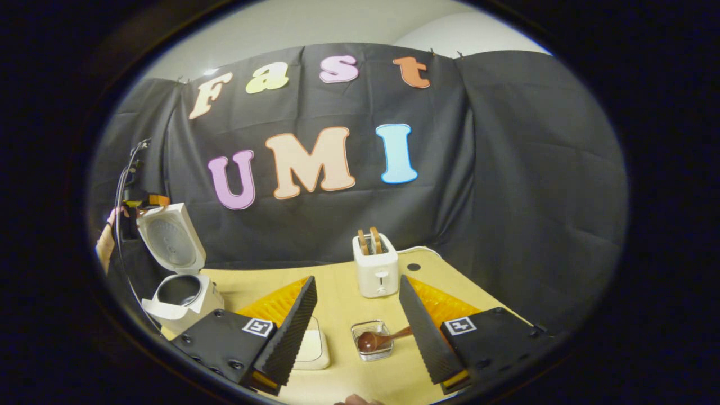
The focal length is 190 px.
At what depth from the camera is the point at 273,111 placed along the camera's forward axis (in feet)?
2.175

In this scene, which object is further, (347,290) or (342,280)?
(342,280)

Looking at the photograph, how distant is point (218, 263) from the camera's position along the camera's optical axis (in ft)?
2.416

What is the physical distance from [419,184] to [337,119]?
20.10 inches

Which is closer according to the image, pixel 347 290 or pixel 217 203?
pixel 347 290

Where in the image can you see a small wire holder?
(377, 355)

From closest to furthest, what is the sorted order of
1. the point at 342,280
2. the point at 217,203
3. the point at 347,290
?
the point at 347,290 → the point at 342,280 → the point at 217,203

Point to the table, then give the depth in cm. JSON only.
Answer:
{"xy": [342, 284], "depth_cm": 61.5}

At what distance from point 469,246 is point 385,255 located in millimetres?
665

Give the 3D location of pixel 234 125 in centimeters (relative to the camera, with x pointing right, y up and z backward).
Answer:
(-59.7, 44.3, -63.1)

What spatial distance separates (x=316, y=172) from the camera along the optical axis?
76.3cm

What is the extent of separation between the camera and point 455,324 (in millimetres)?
62

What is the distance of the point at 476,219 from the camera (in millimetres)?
851

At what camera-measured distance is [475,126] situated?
768mm

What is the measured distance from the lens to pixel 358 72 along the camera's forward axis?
696 millimetres

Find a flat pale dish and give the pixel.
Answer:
[313, 347]

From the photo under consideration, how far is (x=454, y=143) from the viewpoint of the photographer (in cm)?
78.1

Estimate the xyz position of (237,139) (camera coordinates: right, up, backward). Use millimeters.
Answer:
(-574, 362, -653)

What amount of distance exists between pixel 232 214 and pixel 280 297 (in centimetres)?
84.4

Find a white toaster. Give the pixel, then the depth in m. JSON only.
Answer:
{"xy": [377, 269], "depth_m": 0.490}

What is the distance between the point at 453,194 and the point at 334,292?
73.5 centimetres
